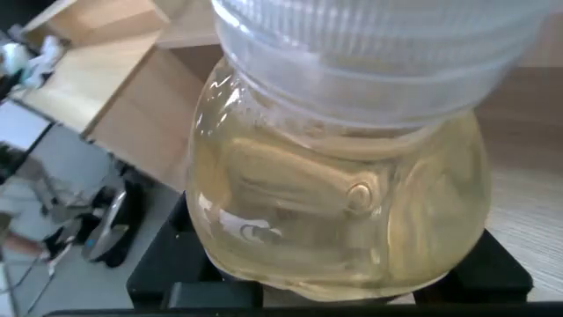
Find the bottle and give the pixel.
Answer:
(339, 185)

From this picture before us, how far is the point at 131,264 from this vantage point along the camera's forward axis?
1.602 metres

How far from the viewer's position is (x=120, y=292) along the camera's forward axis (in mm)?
1560
